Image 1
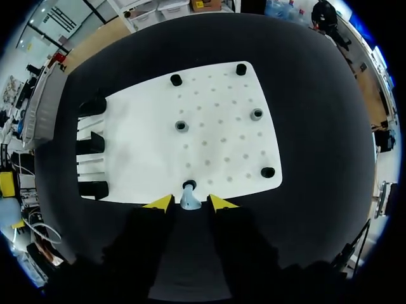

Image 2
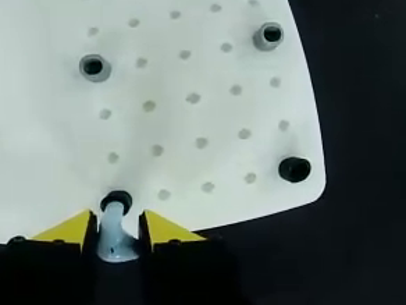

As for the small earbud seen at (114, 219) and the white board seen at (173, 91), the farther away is the white board.
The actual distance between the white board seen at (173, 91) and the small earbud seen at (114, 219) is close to 0.061 m.
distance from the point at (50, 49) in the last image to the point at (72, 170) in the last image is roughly 0.059 m
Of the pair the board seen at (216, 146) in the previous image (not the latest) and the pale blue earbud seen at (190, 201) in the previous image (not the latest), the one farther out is the board.
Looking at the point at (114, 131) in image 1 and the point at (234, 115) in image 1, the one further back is the point at (114, 131) in image 1.
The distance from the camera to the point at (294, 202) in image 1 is 0.118 m.
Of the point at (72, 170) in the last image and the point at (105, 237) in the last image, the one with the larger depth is the point at (72, 170) in the last image.
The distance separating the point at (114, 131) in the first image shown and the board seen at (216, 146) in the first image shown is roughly 0.134 m.
